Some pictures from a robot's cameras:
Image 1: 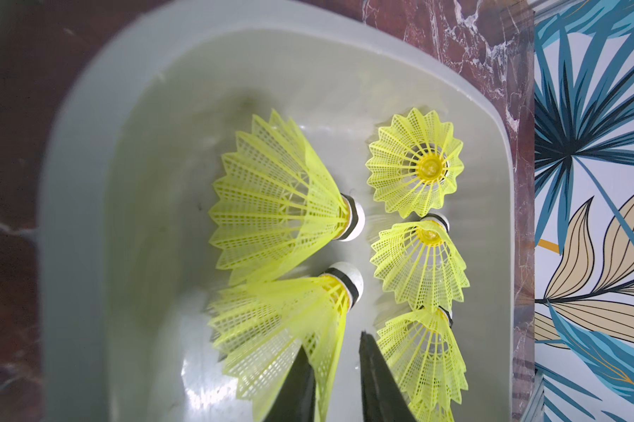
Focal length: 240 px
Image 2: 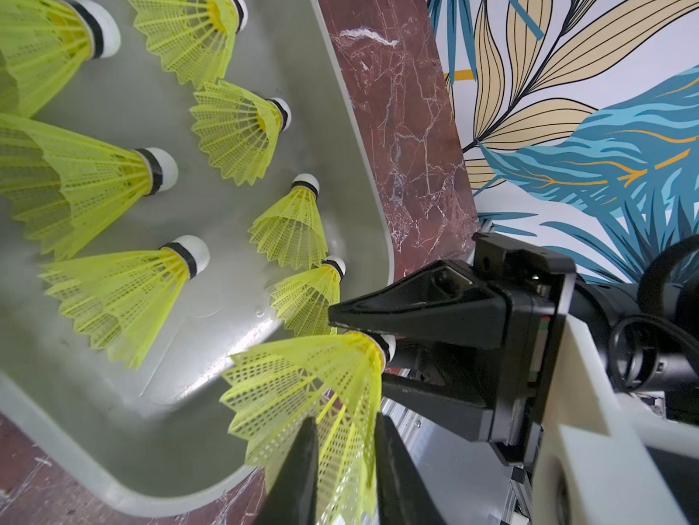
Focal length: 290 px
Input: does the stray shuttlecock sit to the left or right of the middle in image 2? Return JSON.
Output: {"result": "left"}
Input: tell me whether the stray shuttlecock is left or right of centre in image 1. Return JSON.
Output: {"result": "right"}
